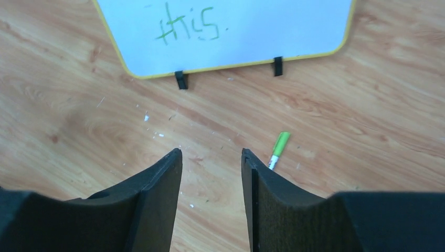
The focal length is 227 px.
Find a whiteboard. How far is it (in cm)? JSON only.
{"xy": [273, 31], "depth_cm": 32.6}
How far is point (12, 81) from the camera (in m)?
0.432
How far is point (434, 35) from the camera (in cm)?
36.8
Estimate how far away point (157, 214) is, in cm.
9.5
